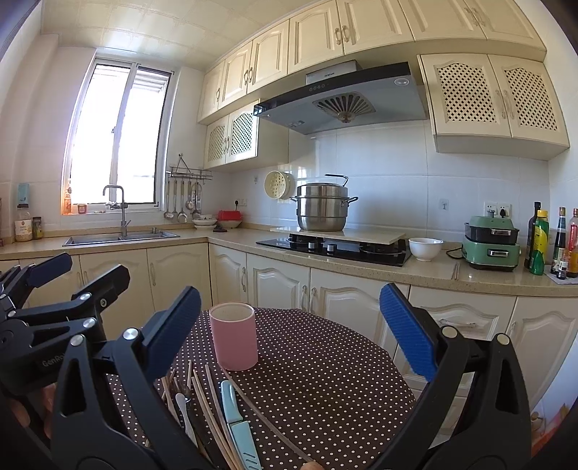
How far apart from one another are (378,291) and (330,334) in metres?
0.319

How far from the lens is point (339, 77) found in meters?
0.813

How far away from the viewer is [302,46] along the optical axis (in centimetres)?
100.4

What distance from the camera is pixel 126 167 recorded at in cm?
144.3

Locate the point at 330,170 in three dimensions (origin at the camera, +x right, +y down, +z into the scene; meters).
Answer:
(0.270, -0.352, 1.456)

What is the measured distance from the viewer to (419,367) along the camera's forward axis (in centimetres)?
6.2

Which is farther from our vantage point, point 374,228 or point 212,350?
point 374,228

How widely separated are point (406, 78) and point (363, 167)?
0.679 meters

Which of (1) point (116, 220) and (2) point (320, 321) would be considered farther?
(1) point (116, 220)

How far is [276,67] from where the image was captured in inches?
45.06

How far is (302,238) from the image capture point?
118.3 cm

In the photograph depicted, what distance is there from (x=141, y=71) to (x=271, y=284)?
7.106ft

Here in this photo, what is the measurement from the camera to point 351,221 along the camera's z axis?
1.369 metres

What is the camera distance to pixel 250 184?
6.521 feet

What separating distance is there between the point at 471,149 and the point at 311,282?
1.016 meters

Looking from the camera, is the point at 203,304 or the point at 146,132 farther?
the point at 146,132

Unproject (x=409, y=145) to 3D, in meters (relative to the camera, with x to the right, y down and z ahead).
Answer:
(0.684, -0.447, 1.088)
